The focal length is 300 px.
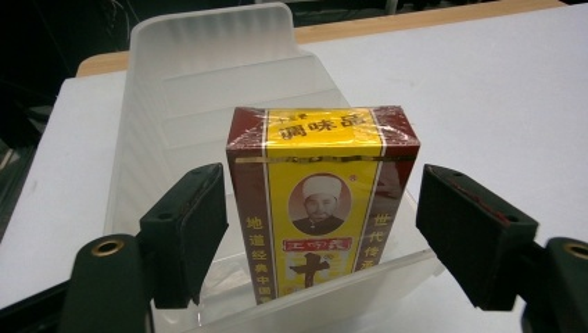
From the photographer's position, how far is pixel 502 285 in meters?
0.067

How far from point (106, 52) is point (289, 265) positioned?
5.033ft

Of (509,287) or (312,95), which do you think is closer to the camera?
(509,287)

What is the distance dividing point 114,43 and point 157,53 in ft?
4.622

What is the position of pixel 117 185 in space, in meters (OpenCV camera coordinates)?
(-0.073, 0.008, 0.123)

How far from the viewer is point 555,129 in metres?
0.284

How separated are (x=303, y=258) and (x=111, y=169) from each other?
204 millimetres

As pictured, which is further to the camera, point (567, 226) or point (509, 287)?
point (567, 226)

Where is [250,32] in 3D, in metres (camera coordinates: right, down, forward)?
(-0.037, -0.113, 0.253)

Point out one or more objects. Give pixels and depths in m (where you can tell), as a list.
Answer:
- clear plastic bin (208,63)
- yellow-and-maroon box (322,201): 0.090 m

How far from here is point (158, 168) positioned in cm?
17.6

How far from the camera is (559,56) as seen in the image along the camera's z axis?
1.219 feet

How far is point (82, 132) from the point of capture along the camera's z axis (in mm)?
281

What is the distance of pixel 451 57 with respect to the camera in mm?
371

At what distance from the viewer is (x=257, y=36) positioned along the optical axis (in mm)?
257

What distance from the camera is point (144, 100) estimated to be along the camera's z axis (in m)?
0.185

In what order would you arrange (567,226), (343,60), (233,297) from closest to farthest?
(233,297), (567,226), (343,60)

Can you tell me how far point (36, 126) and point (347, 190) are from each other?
152.8 centimetres
